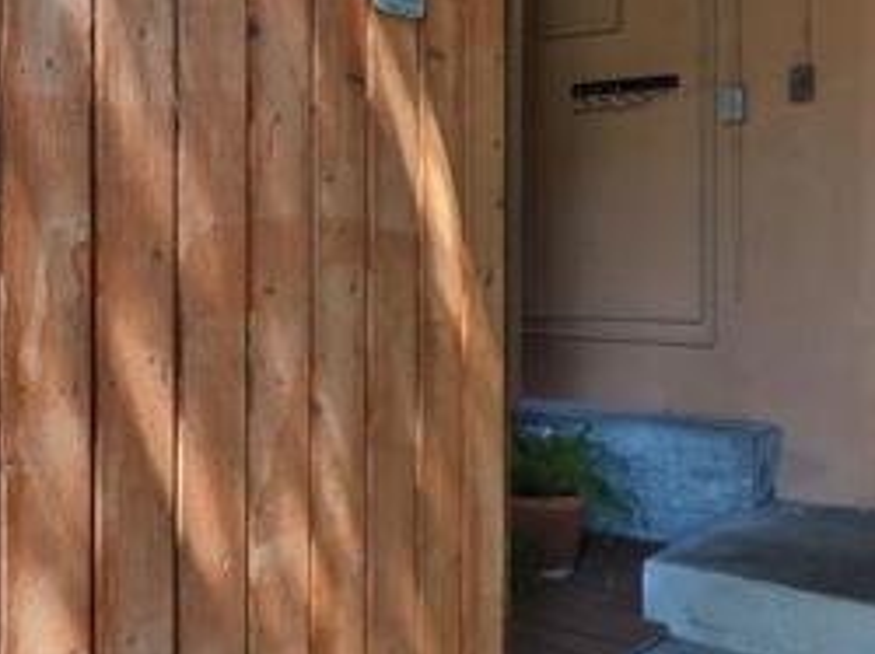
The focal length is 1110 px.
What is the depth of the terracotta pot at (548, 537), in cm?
341.8
